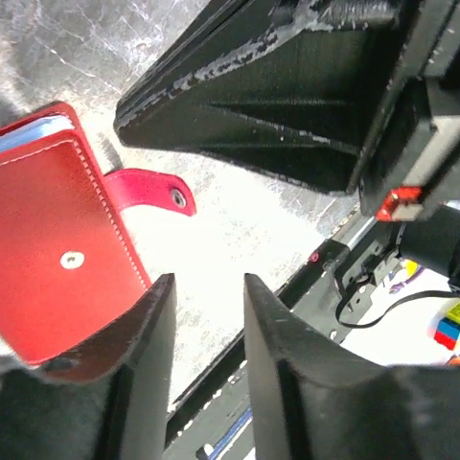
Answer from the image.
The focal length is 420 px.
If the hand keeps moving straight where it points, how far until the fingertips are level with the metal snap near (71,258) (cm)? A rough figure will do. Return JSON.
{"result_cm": 2}
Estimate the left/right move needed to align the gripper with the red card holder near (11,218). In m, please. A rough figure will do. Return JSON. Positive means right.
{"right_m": -0.08}
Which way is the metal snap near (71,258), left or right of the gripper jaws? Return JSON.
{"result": "left"}
